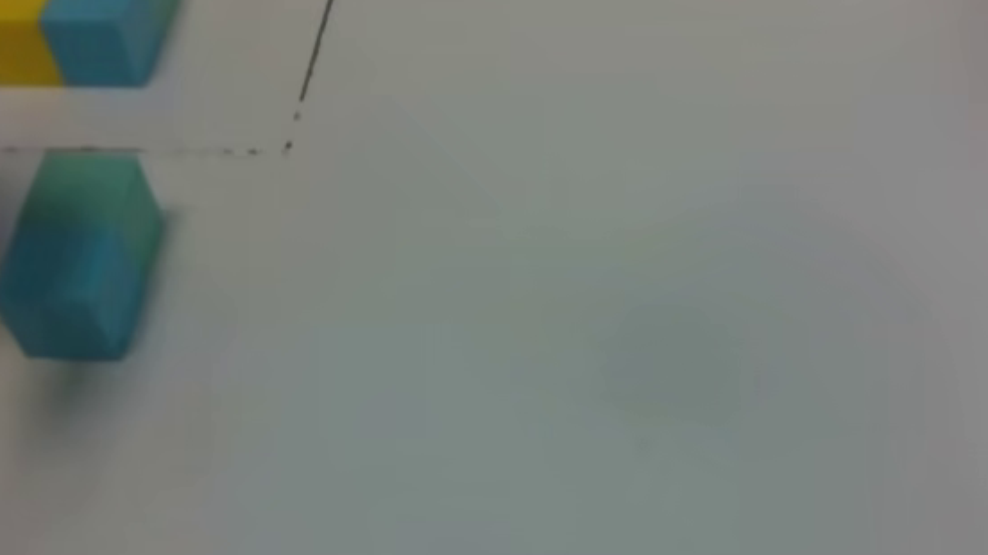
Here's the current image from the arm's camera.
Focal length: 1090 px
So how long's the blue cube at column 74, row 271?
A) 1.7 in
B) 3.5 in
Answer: B
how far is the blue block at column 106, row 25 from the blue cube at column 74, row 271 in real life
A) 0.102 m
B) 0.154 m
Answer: B
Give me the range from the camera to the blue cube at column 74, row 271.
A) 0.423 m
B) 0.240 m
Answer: A
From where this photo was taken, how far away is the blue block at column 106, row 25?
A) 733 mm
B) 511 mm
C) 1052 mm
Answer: B
